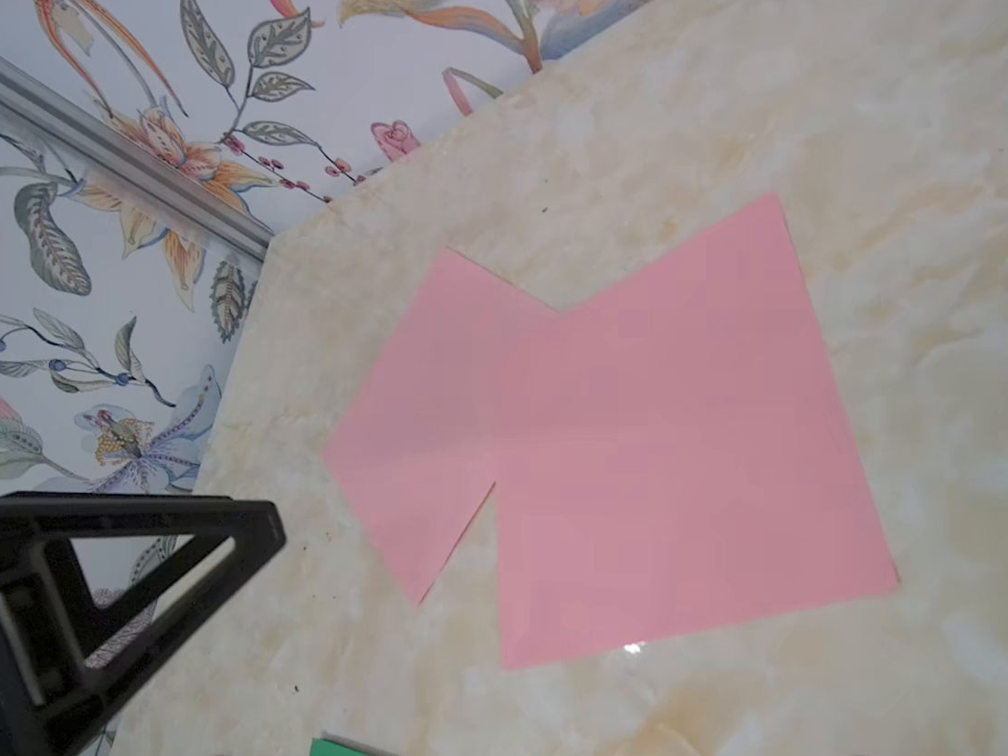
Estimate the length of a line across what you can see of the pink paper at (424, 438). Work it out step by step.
Physical span ≈ 18.8 cm
Edge pixels: (368, 534), (514, 287)
Apparent span = √((514 − 368)² + (534 − 287)²) = 287 px
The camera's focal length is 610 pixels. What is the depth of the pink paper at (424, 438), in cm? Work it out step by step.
Depth = focal length × physical span / apparent span = 610 × 18.8 / 287 = 40.0 cm
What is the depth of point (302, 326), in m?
0.60
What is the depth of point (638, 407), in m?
0.32
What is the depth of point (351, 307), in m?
0.55
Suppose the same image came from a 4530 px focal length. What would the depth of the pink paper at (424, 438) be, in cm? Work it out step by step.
Depth = focal length × physical span / apparent span = 4530 × 18.8 / 287 = 296.7 cm
